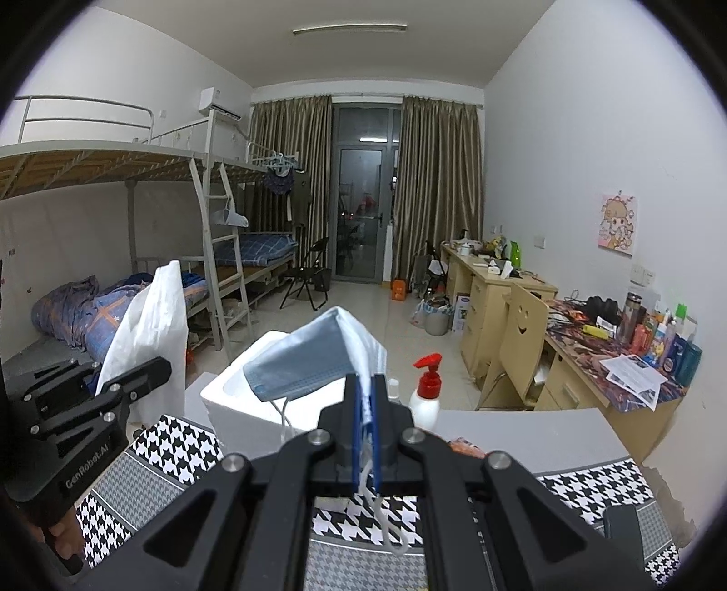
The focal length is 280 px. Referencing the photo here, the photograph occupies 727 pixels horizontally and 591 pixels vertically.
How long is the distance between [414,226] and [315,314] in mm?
1781

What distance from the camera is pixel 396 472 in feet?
0.226

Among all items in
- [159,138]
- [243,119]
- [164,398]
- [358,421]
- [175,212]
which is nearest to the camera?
[358,421]

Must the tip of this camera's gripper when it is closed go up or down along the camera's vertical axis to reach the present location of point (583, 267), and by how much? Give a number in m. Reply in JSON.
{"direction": "up", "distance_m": 0.294}

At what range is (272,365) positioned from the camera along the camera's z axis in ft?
0.599

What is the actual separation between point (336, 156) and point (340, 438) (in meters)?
4.093

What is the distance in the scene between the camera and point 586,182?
1.171 meters

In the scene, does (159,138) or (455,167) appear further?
(455,167)

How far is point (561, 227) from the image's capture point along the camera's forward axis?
5.043ft

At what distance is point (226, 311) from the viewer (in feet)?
7.153

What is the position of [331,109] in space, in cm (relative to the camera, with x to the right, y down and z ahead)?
(-44.8, -279.8, 314.3)

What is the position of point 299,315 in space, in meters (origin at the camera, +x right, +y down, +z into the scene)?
(-0.659, 0.061, 2.812)

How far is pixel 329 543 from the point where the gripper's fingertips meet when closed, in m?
0.273

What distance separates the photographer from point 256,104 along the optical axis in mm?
3142

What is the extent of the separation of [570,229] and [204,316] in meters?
2.998

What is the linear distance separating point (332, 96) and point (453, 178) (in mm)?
2078

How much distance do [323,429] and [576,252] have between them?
6.276 feet

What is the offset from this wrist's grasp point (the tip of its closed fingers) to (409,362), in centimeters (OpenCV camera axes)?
(35.3, 36.9, 199.1)

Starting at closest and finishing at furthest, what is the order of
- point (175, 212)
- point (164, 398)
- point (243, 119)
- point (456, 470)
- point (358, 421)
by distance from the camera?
1. point (456, 470)
2. point (358, 421)
3. point (164, 398)
4. point (175, 212)
5. point (243, 119)

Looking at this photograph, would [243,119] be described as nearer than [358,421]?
No

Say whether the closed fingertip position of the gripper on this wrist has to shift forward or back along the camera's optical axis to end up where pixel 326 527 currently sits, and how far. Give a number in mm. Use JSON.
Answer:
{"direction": "forward", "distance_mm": 139}

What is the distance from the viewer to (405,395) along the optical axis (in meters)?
1.719

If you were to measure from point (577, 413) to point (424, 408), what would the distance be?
1.462ft

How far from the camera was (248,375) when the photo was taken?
187mm

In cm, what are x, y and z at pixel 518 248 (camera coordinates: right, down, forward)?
(143.9, -56.6, 226.6)

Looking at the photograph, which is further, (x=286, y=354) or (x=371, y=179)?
(x=371, y=179)

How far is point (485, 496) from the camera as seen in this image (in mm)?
59
